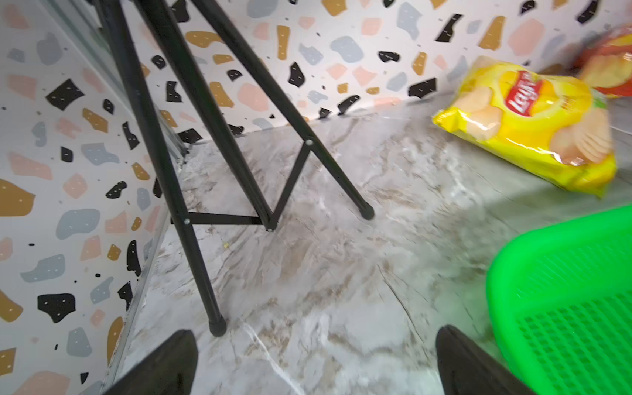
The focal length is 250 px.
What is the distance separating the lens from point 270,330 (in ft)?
0.950

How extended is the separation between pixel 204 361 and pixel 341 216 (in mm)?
233

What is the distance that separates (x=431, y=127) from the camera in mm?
431

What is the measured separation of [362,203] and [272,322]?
0.174 m

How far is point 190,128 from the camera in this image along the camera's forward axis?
515 mm

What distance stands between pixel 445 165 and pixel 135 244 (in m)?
0.520

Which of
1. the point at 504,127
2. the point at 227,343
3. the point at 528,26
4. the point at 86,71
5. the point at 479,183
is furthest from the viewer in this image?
the point at 528,26

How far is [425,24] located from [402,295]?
399 mm

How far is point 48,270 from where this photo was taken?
12.24 inches

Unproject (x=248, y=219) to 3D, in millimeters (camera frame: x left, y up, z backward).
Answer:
(83, -26, -305)

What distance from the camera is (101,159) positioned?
0.390 m

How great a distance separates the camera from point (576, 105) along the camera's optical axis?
0.985 ft

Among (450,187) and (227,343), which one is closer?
(227,343)

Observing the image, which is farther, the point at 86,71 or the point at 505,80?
the point at 86,71

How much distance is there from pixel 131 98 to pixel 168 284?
0.268m

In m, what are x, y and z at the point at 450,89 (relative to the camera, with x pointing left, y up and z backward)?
(-0.263, 0.197, -0.483)

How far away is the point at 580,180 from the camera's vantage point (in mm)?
294

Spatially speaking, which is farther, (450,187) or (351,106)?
(351,106)

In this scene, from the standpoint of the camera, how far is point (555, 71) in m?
0.475

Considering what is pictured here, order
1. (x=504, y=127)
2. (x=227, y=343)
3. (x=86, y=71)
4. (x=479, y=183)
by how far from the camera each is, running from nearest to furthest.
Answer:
(x=227, y=343), (x=504, y=127), (x=479, y=183), (x=86, y=71)

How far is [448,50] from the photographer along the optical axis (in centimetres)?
43.5

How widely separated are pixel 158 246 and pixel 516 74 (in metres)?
0.560

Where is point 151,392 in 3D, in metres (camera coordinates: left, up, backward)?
(0.046, -0.052, -0.070)
